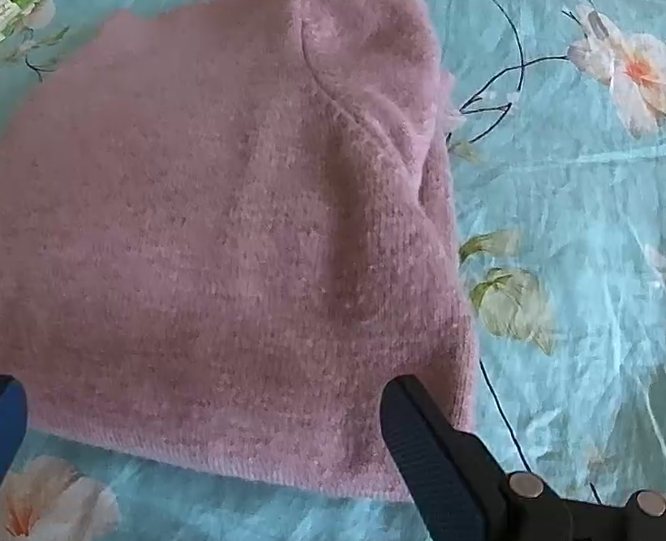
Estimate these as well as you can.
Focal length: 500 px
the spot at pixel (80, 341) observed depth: 14 centimeters
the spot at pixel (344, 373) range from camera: 14 centimeters
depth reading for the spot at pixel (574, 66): 28 centimeters
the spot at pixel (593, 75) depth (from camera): 28 centimeters
